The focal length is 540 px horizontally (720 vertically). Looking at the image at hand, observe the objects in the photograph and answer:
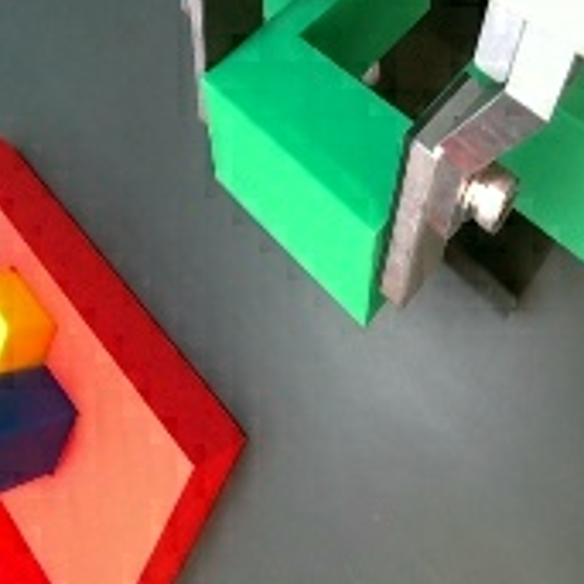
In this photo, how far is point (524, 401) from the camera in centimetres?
23.6

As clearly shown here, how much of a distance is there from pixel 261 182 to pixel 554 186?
0.087 meters

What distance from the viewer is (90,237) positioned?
333 mm

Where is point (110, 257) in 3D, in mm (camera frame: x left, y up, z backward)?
(112, 16, -326)

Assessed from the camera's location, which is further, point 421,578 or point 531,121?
point 421,578

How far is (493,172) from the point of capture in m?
0.116

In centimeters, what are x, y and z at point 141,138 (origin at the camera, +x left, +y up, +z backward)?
(9.0, 6.9, -31.6)

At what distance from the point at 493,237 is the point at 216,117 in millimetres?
134

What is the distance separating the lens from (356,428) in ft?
0.873

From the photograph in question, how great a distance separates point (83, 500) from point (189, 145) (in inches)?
6.06

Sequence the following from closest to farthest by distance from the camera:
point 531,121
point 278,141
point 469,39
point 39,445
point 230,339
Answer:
point 531,121 → point 278,141 → point 469,39 → point 39,445 → point 230,339

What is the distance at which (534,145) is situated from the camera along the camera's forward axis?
158 millimetres

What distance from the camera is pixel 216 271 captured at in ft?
0.973

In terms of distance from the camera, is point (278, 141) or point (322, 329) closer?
point (278, 141)

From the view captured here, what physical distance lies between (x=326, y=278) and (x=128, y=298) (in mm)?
184

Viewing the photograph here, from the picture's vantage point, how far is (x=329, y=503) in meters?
0.272

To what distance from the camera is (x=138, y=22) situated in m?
0.317

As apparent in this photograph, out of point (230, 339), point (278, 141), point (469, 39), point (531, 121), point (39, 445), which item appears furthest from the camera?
point (230, 339)

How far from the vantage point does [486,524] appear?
242mm

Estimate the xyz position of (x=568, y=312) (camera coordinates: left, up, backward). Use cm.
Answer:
(-11.7, -0.6, -22.9)

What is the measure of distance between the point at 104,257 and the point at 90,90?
0.264 feet

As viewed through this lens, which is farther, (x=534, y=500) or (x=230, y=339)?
(x=230, y=339)

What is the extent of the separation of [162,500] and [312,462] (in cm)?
7.6
